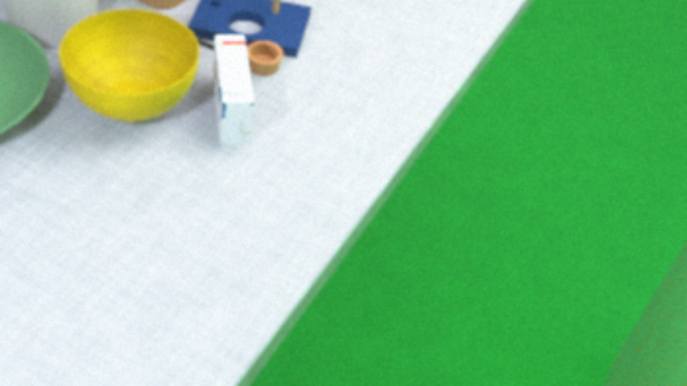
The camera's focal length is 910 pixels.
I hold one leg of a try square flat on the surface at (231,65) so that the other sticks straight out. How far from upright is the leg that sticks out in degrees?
1°
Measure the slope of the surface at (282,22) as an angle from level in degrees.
1°
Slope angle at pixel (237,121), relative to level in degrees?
90°
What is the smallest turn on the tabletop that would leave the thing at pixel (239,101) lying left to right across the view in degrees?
80°
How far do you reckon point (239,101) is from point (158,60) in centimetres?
12 centimetres
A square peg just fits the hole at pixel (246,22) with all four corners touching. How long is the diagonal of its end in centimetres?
4 centimetres
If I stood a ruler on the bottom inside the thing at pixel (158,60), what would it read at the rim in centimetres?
6 centimetres
